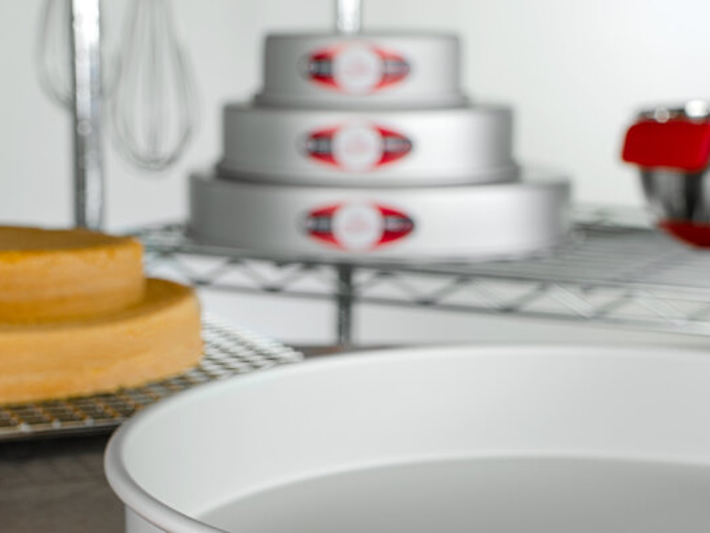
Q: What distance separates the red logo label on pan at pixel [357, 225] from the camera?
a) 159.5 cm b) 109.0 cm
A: a
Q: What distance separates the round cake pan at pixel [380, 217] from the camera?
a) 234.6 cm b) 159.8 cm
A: b
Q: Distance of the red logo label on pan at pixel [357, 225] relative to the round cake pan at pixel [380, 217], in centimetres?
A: 1.9 cm
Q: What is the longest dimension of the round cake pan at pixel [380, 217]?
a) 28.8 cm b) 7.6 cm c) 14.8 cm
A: a
